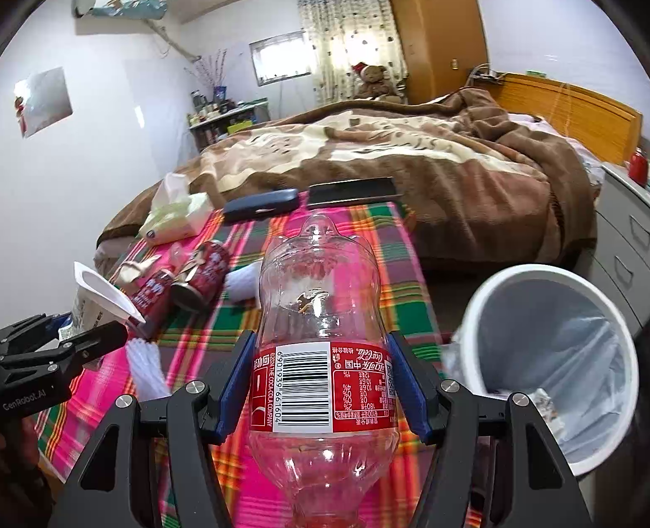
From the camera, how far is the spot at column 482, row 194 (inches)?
21.5 in.
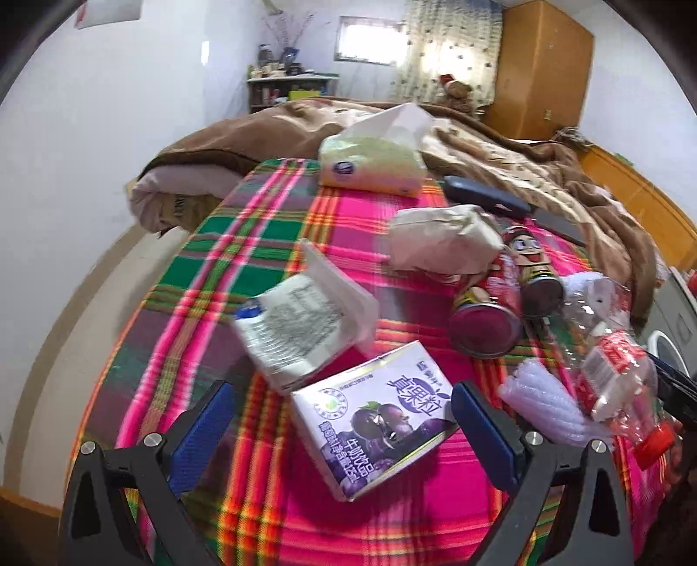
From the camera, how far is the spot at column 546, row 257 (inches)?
7.2 in.
